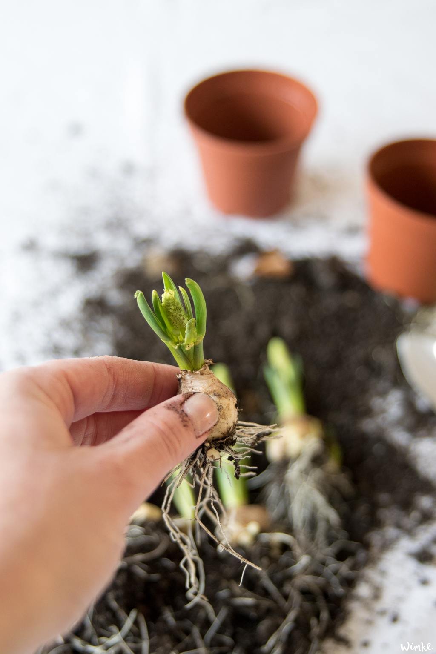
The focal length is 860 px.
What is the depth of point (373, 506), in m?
0.460
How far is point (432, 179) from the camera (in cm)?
55.6
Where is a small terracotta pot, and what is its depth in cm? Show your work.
Pixel: (250, 138)
Endpoints: (247, 215), (251, 70)
Size in the image = sqrt((251 - 247)^2 + (215 - 70)^2) = 145 px
Physical size ≈ 10.0 cm
Distance = focal length * physical size / size in the image = 860 * 10.0 / 145 = 59.3 cm
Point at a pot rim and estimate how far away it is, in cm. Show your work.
Pixel: (252, 145)
Endpoints: (184, 114), (312, 124)
Size in the image = sqrt((312 - 184)^2 + (124 - 114)^2) = 128 px
Physical size ≈ 8.3 cm
Distance = focal length * physical size / size in the image = 860 * 8.3 / 128 = 55.8 cm
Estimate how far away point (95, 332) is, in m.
0.537
